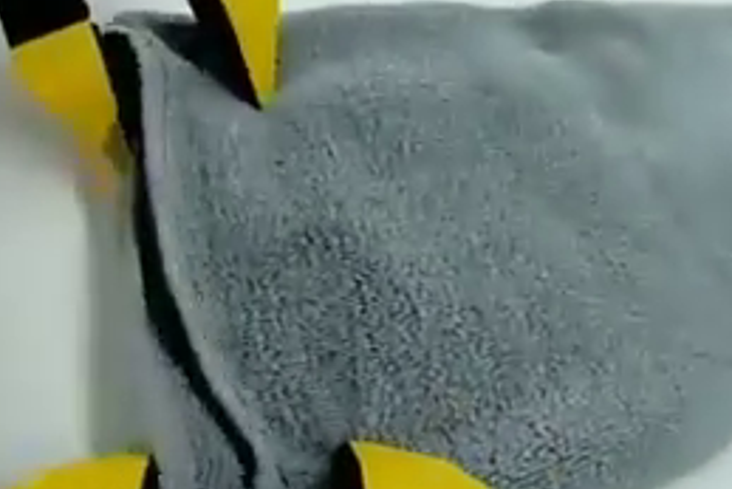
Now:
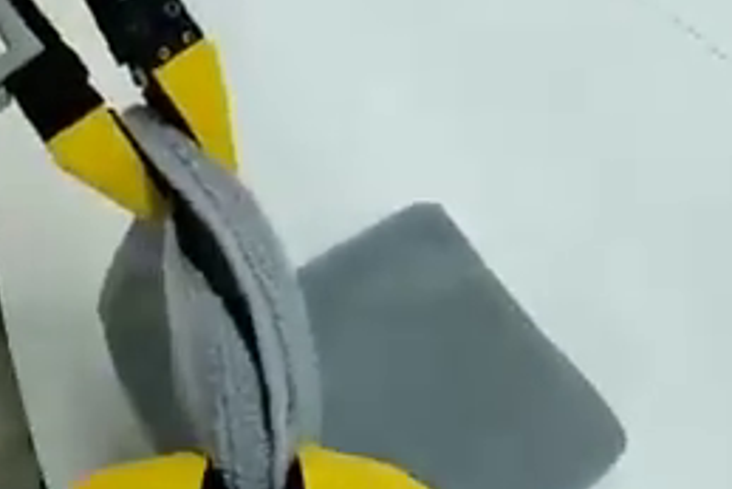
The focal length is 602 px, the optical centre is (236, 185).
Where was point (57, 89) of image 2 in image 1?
moved
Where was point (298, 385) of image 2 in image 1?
moved
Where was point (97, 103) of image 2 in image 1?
moved
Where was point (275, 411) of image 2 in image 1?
moved
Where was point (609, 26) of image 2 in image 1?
out of view
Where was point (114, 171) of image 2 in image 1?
moved
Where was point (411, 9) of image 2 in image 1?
out of view
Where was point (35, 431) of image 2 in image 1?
out of view
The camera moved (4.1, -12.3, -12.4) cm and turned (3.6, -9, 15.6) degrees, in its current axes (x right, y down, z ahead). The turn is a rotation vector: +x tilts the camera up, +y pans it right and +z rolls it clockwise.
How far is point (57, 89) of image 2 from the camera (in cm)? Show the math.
In image 1: it moved, so can't triangulate
Depth ≈ 17.4 cm
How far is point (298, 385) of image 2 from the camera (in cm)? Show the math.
In image 1: it moved, so can't triangulate
Depth ≈ 12.4 cm
